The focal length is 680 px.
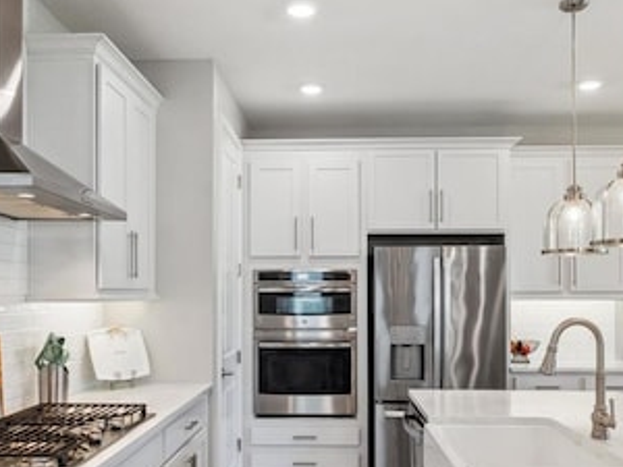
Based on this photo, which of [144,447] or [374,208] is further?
[374,208]

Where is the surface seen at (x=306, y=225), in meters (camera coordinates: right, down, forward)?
(-0.04, -0.05, 4.87)

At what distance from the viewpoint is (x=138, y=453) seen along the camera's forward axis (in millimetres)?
2410

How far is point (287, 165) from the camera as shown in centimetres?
492

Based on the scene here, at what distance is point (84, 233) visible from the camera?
293 cm

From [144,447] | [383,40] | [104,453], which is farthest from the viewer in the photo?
[383,40]

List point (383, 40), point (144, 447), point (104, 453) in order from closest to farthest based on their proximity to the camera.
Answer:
point (104, 453)
point (144, 447)
point (383, 40)

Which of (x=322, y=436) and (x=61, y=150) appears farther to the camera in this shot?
(x=322, y=436)

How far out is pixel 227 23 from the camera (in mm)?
3429

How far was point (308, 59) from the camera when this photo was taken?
392 centimetres

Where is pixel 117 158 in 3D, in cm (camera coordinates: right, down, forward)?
(-90, -34, 320)

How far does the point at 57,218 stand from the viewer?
9.44 ft

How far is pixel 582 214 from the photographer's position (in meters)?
2.86

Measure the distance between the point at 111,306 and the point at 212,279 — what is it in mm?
576

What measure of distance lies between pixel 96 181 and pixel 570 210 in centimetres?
200

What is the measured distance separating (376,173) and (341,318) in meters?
1.06

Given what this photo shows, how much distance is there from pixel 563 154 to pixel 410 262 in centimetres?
149

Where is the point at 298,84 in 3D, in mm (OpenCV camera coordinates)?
(-86, -930, 4407)

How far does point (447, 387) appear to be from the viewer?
4.50 m

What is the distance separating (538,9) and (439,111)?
1828mm

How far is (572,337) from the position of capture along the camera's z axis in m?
5.27

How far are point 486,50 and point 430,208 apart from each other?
4.38ft

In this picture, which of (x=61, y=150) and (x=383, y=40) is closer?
(x=61, y=150)
